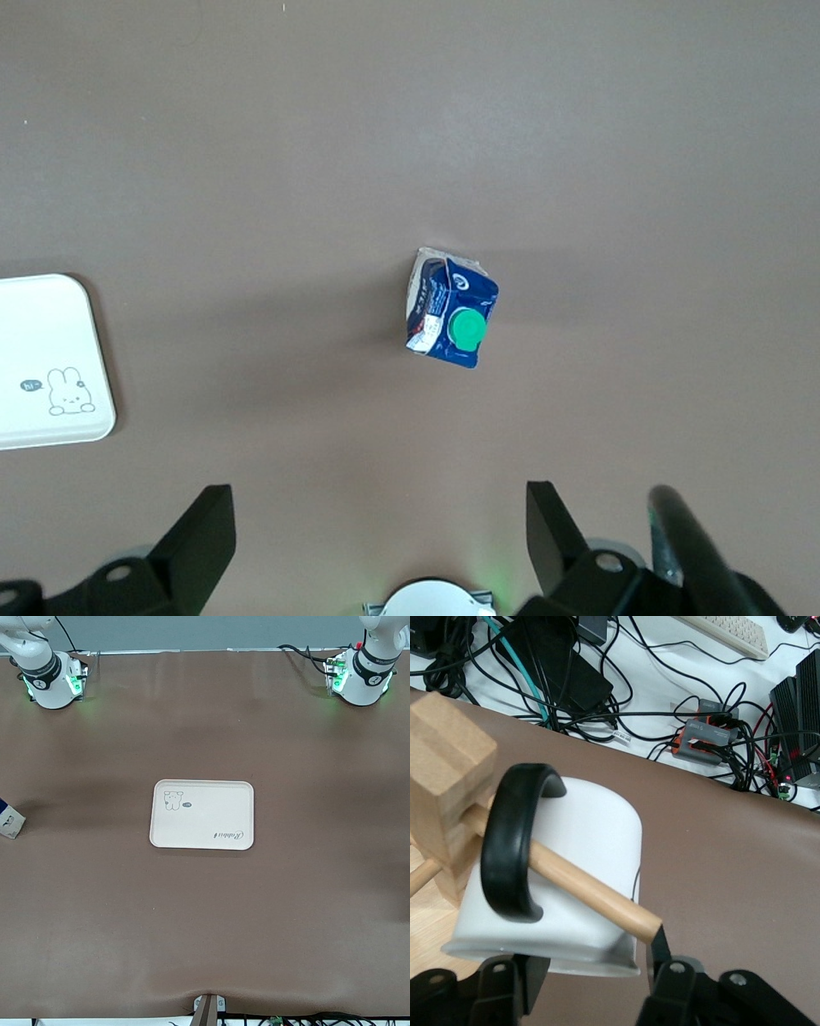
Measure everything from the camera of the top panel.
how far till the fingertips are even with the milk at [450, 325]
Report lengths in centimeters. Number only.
25.7
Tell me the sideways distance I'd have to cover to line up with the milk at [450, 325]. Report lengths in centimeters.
right by 4.4
